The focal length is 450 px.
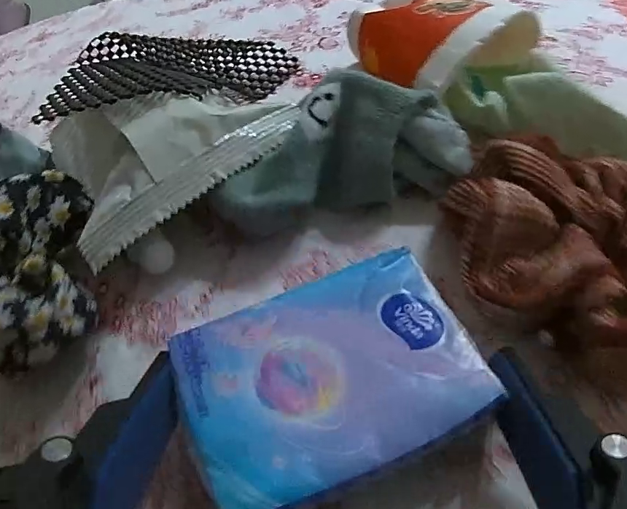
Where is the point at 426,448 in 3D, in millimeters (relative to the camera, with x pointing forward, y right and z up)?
(94, 25, -45)

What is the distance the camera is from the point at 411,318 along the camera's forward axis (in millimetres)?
110

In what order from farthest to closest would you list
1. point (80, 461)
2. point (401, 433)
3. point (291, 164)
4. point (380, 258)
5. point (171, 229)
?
1. point (171, 229)
2. point (291, 164)
3. point (380, 258)
4. point (401, 433)
5. point (80, 461)

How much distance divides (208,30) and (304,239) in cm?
22.3

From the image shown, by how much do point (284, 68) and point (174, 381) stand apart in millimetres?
187

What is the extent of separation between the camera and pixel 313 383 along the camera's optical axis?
0.335 feet

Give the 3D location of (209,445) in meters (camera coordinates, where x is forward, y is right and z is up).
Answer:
(0.094, -0.024, -0.043)

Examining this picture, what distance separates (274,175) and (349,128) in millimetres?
31

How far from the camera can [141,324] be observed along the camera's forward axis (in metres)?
0.147

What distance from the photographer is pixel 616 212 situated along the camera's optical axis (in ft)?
0.388

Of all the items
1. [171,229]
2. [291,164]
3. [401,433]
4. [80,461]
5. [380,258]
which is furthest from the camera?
[171,229]

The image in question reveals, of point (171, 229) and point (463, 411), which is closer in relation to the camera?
point (463, 411)

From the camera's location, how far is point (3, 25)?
3.052 ft

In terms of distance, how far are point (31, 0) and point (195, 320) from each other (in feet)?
4.770

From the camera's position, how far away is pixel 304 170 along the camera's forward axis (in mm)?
153

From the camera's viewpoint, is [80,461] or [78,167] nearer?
[80,461]

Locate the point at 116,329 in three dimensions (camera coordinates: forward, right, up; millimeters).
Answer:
(147, -70, -27)

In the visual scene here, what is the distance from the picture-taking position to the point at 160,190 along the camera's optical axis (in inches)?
5.57

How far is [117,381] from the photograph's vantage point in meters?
0.135

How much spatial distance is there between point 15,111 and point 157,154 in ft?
0.751

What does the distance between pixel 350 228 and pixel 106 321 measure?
0.096 meters

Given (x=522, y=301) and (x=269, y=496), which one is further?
(x=522, y=301)

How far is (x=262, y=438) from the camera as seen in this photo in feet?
0.310
